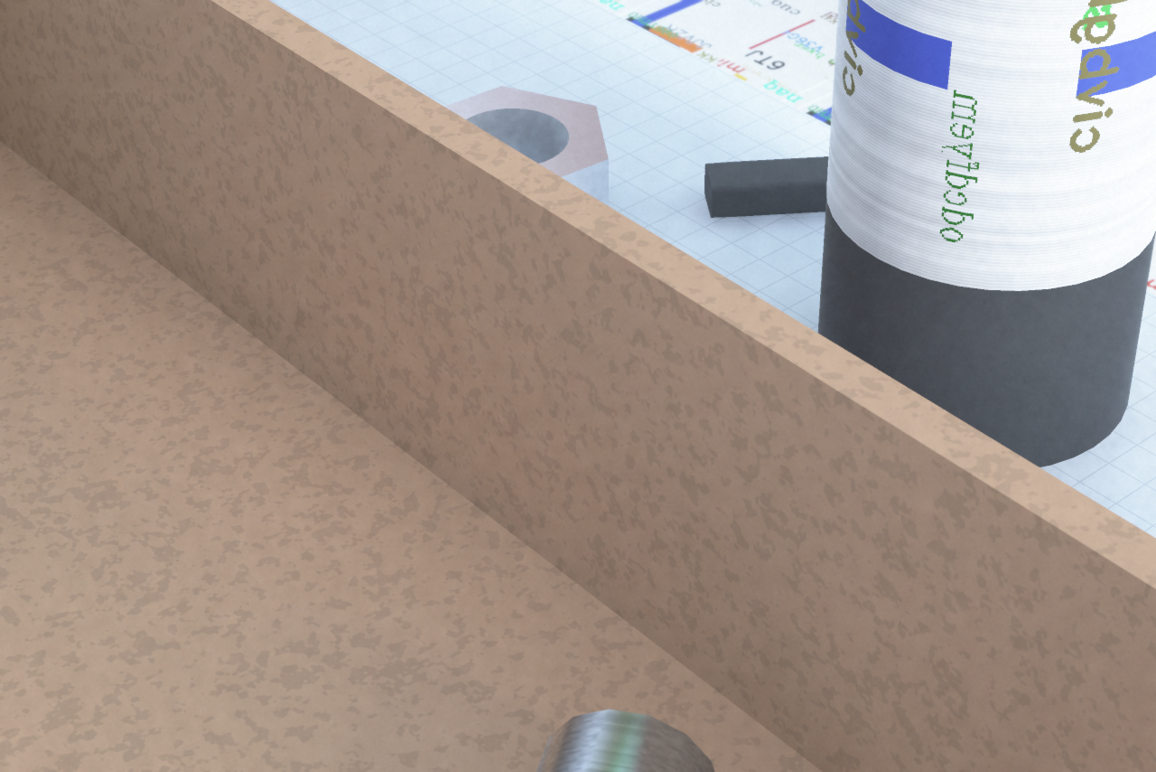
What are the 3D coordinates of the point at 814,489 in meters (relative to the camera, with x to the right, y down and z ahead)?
(0.034, 0.015, 0.338)

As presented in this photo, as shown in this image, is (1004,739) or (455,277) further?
(455,277)

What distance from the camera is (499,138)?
19.80 inches

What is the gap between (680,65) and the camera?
0.556m

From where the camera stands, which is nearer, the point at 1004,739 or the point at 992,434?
the point at 1004,739

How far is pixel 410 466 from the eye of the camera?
428mm

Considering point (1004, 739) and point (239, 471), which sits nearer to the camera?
point (1004, 739)

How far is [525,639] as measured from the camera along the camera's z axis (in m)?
0.391

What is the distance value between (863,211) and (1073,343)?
4.4cm

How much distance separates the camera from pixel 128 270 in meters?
0.481

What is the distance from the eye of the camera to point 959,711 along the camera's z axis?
332 mm

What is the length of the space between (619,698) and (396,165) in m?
0.096

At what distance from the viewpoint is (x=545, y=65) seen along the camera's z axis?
0.557m

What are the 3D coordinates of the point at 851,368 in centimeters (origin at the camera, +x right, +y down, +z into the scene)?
(3.8, -0.2, 32.9)

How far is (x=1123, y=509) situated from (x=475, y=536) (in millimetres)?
116

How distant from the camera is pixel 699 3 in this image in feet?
7.210

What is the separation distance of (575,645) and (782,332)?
0.079m
